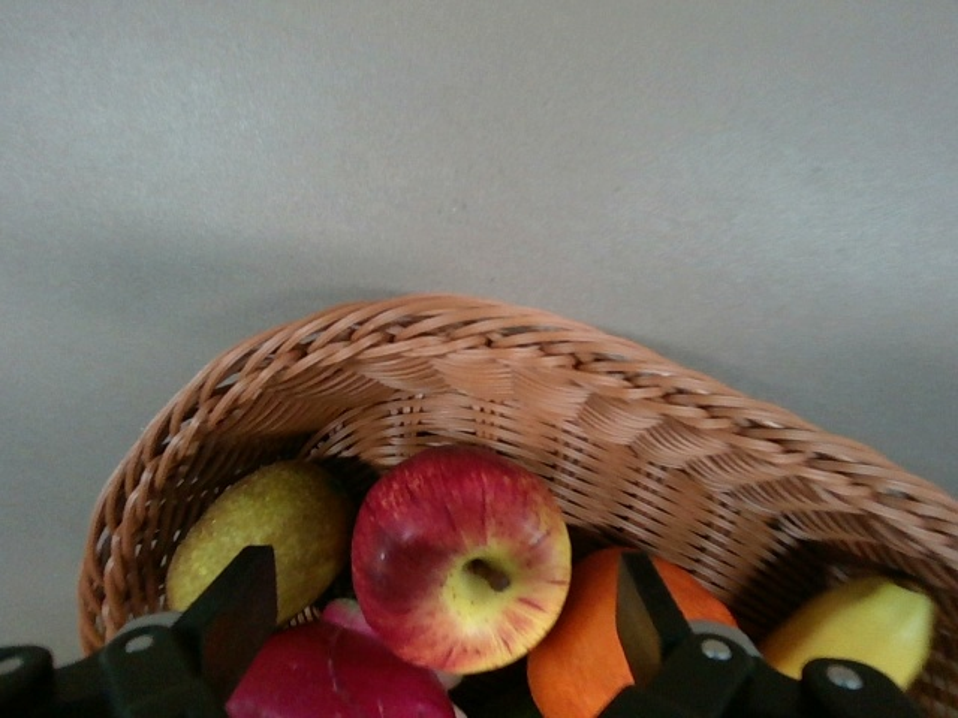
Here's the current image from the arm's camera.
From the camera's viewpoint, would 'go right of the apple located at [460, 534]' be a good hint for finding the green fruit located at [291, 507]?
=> No.
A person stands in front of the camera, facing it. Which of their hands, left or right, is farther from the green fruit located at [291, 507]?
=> Left.
